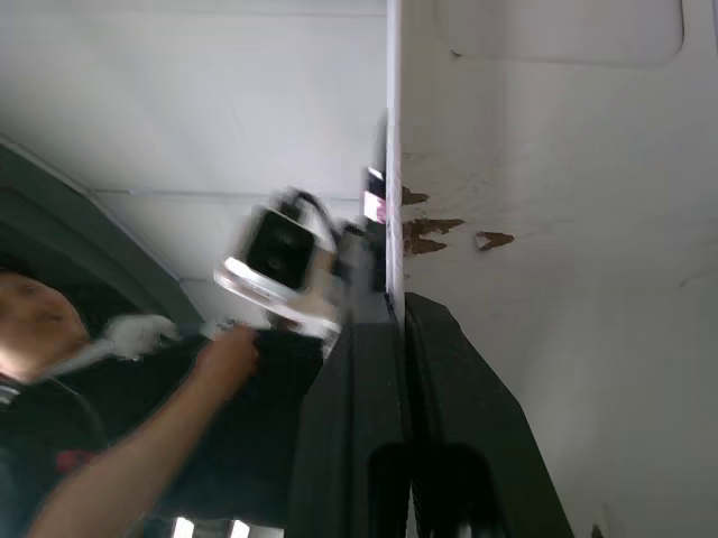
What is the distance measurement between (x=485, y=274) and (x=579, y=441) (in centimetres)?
5.0

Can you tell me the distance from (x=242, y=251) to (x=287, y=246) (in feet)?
0.088

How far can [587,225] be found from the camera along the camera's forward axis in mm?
130

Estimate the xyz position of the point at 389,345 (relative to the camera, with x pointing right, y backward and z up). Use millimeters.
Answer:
(6, -75, -13)

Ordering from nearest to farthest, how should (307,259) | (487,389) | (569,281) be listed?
(487,389) < (569,281) < (307,259)

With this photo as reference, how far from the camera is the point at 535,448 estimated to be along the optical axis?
0.202 ft

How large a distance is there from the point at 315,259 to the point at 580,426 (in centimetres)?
15.7

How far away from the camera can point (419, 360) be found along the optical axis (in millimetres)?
73

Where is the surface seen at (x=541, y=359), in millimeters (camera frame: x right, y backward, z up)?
(55, -129, -27)

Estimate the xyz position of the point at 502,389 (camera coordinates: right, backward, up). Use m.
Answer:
(0.023, -0.069, -0.019)

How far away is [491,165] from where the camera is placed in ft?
0.431

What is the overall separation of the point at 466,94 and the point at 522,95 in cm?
2.3

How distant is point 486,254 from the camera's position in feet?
0.428

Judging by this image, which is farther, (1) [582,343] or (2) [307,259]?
(2) [307,259]

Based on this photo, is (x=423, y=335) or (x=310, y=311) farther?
(x=310, y=311)

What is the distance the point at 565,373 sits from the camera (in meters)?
0.125

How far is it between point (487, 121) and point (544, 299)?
0.191 ft

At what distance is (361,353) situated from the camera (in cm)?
7.3

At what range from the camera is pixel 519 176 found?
0.131 m

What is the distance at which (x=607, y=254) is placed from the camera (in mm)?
130

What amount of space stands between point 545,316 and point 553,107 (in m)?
0.074

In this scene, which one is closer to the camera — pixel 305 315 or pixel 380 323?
pixel 380 323

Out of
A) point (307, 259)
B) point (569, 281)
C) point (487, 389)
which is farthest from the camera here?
point (307, 259)
